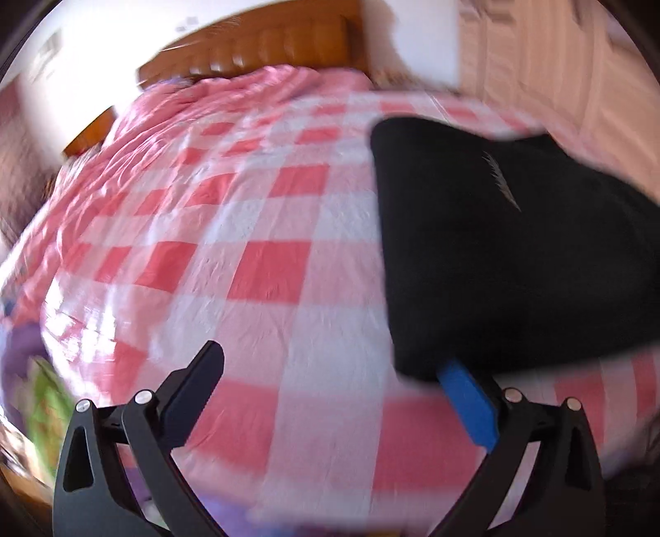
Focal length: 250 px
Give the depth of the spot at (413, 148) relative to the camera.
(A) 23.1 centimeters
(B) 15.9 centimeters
(B) 15.9 centimeters
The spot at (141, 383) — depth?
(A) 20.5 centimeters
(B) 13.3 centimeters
(B) 13.3 centimeters
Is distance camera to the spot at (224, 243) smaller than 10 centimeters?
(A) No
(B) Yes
(A) No
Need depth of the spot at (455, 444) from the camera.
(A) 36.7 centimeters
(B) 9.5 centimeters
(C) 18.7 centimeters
(B) 9.5 centimeters
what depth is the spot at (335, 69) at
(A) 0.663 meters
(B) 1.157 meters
(B) 1.157 meters
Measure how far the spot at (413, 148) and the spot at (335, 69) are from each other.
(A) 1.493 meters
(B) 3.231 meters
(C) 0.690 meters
(A) 1.493 meters
